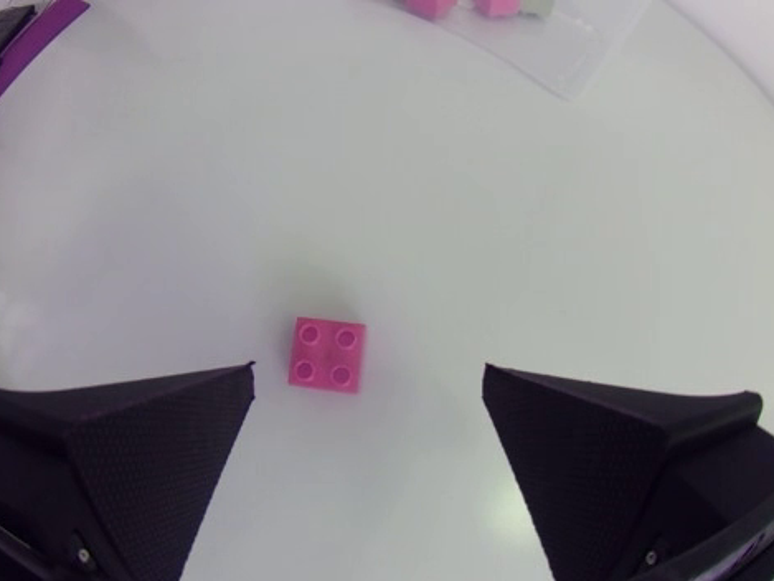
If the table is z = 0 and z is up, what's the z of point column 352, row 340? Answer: 18 millimeters
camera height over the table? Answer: 183 millimeters
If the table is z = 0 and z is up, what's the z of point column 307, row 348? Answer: 18 millimeters
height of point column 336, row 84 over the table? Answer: 0 millimeters
